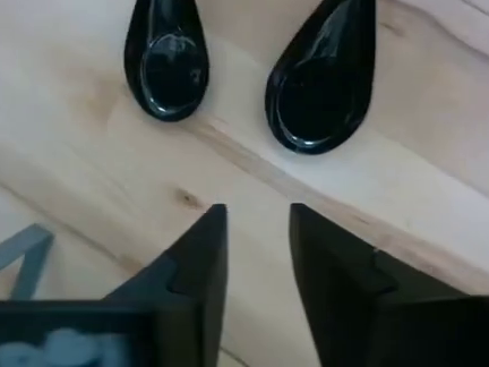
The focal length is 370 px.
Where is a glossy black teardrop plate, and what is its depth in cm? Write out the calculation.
Position in the image: (166, 53)
Opposite edges: (127, 40), (204, 40)
Apparent size = 204 - 127 = 77 px
True size ≈ 4.1 cm
Depth = focal length × true size / apparent size = 370 × 4.1 / 77 = 19.7 cm
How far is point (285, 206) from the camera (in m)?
0.21
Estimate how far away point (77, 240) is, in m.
0.26
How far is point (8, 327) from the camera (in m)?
0.03
